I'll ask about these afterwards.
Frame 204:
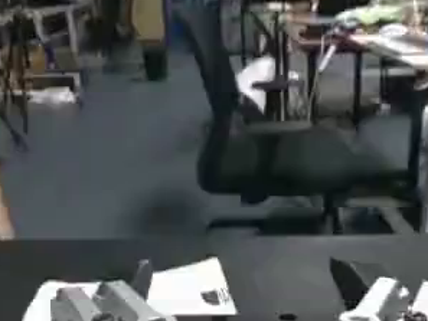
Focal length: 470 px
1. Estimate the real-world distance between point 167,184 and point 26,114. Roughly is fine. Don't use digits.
Six feet
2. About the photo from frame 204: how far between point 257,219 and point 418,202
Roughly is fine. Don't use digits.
Three feet
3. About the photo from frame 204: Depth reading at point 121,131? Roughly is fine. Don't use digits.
Twelve feet
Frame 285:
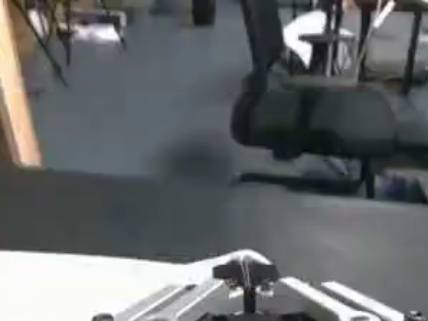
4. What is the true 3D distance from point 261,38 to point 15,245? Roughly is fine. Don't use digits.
Four feet
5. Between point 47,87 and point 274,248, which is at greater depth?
Point 47,87
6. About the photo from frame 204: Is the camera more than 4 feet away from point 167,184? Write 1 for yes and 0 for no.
1
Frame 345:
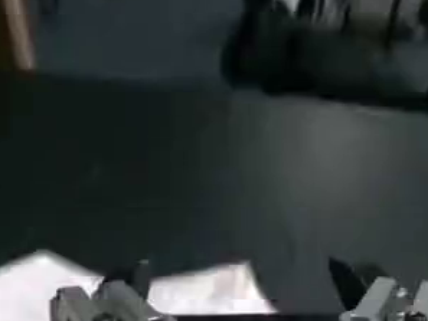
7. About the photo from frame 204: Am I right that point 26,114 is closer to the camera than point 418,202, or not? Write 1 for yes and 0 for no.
0
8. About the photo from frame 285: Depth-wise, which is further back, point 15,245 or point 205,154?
Point 205,154
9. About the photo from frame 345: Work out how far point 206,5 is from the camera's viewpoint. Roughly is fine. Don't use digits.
Thirteen feet
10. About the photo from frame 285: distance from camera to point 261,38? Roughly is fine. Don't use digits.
Five feet
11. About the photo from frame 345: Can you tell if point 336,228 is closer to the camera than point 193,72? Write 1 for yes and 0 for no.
1
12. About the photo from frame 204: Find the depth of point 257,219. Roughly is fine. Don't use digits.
Seven feet
